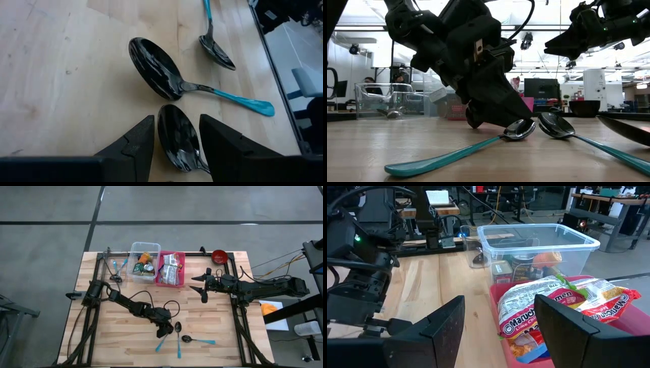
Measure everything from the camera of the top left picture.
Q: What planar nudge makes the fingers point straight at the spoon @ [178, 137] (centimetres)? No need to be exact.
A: 0 left and 1 down
